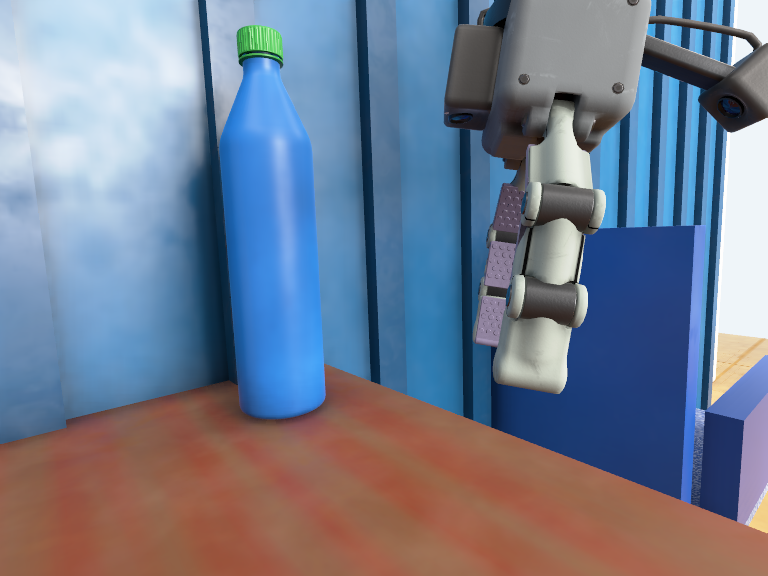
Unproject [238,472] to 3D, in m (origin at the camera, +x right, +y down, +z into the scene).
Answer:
(-0.090, 0.114, 0.270)

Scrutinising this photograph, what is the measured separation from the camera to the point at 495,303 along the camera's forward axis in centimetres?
24.9

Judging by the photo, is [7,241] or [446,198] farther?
[446,198]

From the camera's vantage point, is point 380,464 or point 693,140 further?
point 693,140

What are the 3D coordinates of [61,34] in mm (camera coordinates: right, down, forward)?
(-252, -198, 341)

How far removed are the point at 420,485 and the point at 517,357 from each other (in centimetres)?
13.4

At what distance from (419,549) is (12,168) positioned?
367 millimetres

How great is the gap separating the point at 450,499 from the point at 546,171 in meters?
0.176

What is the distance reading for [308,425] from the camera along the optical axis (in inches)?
13.12

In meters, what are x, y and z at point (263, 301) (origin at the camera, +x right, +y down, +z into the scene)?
(-0.091, 0.010, 0.329)

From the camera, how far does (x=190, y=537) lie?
0.212m

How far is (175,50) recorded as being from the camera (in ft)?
1.289

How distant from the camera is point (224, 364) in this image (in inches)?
17.41

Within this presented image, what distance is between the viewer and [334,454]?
0.288 m

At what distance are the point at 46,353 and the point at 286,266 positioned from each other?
196 millimetres

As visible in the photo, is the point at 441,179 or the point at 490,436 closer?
the point at 490,436

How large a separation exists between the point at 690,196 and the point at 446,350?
1.116 meters

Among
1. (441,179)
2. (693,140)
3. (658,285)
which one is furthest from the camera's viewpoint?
(693,140)

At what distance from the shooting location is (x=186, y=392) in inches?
16.35

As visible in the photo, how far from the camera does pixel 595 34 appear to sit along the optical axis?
0.530ft

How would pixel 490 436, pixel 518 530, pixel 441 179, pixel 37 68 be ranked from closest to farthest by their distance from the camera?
pixel 518 530 < pixel 490 436 < pixel 37 68 < pixel 441 179

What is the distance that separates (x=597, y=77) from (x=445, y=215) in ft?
1.553

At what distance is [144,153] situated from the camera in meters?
0.383
